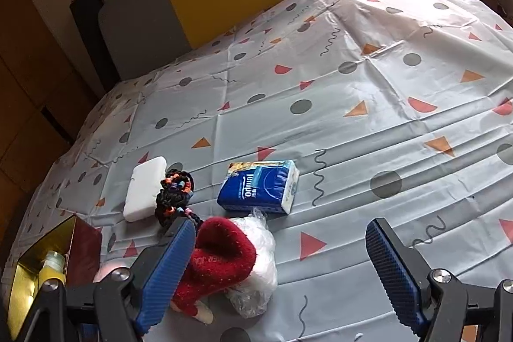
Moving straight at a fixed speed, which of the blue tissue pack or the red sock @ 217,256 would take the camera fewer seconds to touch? The red sock.
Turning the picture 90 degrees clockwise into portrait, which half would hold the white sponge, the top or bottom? Top.
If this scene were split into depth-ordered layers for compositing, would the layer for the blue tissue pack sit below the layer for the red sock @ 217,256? Yes.
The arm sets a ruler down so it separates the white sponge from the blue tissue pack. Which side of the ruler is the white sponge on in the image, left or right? Left.
